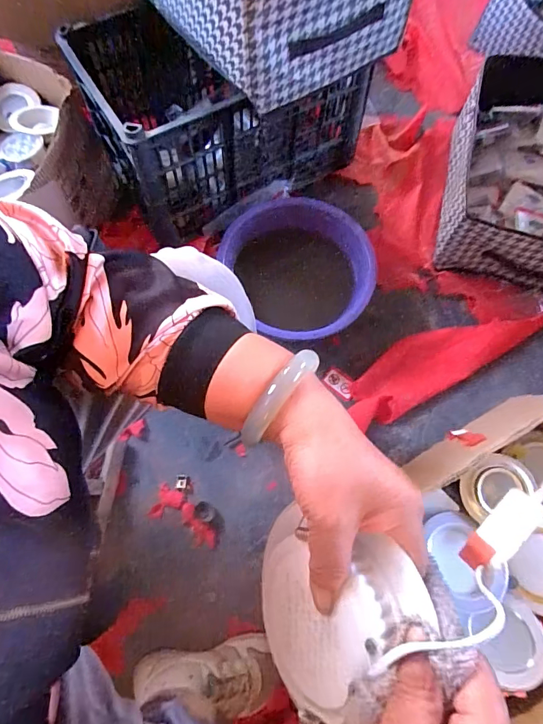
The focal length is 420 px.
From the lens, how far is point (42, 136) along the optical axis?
720 millimetres

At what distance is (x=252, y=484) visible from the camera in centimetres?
76.4

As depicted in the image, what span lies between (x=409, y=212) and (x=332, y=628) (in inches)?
36.02

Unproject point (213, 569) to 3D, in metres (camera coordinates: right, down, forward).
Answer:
(-0.102, 0.349, 0.742)

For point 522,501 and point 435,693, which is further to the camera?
point 522,501

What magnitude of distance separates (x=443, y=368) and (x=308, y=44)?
606mm

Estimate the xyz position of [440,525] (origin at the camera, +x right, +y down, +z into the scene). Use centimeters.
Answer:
(19.3, 18.7, 52.2)

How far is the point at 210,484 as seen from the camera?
775mm

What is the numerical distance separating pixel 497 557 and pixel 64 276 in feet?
1.087

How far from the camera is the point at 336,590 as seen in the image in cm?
24.6

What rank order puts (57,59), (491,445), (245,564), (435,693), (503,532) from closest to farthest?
(435,693) < (503,532) < (491,445) < (245,564) < (57,59)

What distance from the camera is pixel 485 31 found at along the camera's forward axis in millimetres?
1054

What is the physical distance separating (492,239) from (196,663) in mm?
834

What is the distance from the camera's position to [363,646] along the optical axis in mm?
237

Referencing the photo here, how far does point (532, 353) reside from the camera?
869 mm

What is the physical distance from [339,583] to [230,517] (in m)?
0.546

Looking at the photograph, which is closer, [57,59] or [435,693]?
[435,693]

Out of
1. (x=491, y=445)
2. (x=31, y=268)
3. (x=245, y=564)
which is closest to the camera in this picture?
(x=31, y=268)

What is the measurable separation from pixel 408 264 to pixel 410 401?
0.299 meters

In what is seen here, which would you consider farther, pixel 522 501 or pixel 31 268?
pixel 522 501

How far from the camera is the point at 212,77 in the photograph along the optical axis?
0.915 m

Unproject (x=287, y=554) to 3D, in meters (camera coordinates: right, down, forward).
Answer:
(0.009, 0.125, 0.290)

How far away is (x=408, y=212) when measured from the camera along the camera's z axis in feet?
3.195
